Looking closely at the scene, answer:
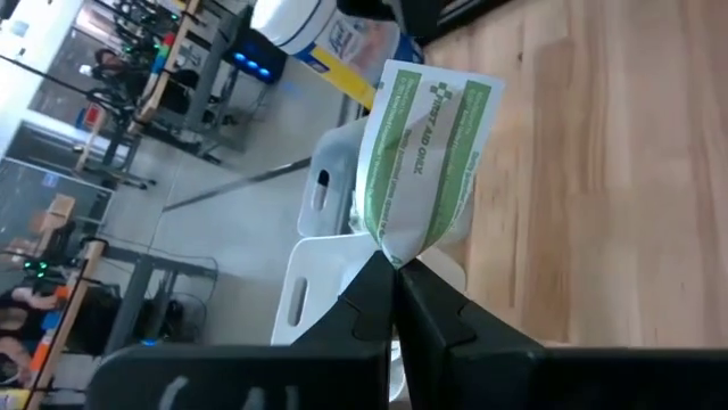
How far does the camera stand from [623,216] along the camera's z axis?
272 mm

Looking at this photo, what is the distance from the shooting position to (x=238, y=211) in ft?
9.913

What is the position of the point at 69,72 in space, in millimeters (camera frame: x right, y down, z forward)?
(-2624, -1200, 3222)

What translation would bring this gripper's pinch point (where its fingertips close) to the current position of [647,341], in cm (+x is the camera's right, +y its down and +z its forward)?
(17.4, 6.8, 12.9)

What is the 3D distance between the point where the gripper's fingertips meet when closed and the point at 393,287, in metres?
0.028

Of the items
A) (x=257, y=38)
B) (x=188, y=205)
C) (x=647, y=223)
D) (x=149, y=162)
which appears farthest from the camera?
(x=149, y=162)

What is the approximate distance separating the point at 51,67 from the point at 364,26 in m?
3.995

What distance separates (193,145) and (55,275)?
5.079 ft

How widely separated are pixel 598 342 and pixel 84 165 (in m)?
4.975

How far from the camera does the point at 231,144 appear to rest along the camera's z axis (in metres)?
3.380

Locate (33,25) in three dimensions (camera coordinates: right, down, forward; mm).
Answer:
(-2839, -1554, 3117)

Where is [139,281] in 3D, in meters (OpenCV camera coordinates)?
(-1.589, 0.516, 2.556)

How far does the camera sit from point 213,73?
312.5 cm

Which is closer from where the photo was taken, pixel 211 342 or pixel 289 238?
pixel 289 238

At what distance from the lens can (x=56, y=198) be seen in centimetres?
398.8

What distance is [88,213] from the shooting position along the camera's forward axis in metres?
4.177

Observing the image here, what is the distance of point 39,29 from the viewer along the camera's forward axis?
3.140 metres

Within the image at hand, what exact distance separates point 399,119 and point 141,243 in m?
5.076

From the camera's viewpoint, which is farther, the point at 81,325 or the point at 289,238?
the point at 81,325

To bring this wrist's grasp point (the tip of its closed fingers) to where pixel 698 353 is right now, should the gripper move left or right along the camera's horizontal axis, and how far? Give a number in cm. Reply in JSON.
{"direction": "right", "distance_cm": 2.3}

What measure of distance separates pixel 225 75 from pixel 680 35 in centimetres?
378.9

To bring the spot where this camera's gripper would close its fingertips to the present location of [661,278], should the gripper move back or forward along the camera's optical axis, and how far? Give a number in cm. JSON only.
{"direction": "forward", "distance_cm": 13.4}

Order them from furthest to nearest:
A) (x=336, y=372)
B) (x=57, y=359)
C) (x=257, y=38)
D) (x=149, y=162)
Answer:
(x=149, y=162) → (x=257, y=38) → (x=57, y=359) → (x=336, y=372)

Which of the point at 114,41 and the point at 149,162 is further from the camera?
the point at 149,162

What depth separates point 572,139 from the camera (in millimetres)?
320

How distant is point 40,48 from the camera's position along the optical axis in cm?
316.0

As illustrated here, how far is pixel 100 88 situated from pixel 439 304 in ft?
13.665
